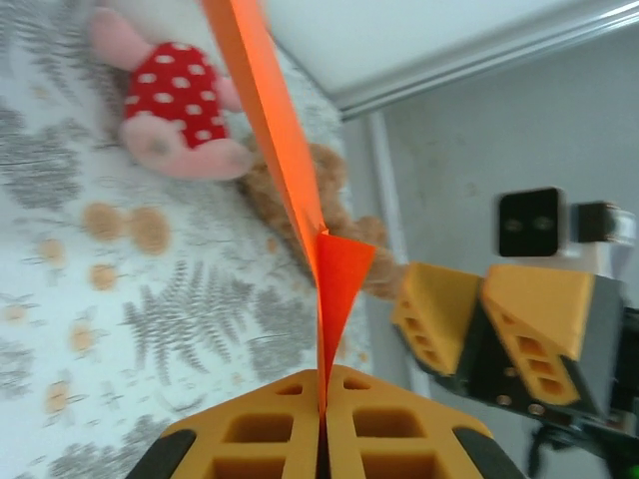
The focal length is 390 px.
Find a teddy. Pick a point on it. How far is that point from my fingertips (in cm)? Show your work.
Where the fingertips would meet: pixel (323, 385), depth ≈ 9.3 cm
Teddy: pixel (174, 130), depth ≈ 28.3 cm
Forward = object depth − fingertip depth = 28.3 − 9.3 = 19.0 cm
Right of the fingertips ≈ -10.4 cm
Down from the fingertips ≈ -11.4 cm
Distance = √(forward² + right² + down²) = √(19.0² + (-10.4)² + (-11.4)²) = 24.5 cm
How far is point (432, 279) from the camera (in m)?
0.198
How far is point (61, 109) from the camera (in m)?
0.264
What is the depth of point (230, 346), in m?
0.369
